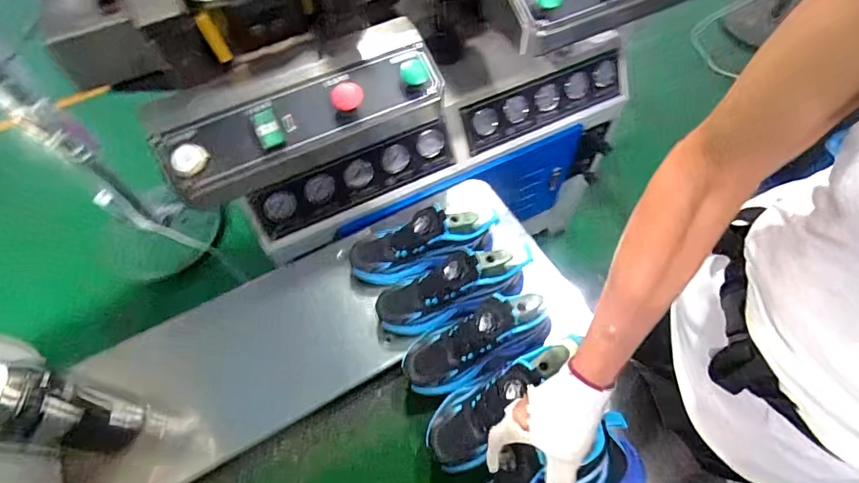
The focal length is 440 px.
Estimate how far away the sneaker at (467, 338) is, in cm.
61.9
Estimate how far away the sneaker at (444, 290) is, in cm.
65.6
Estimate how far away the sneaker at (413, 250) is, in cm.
70.0
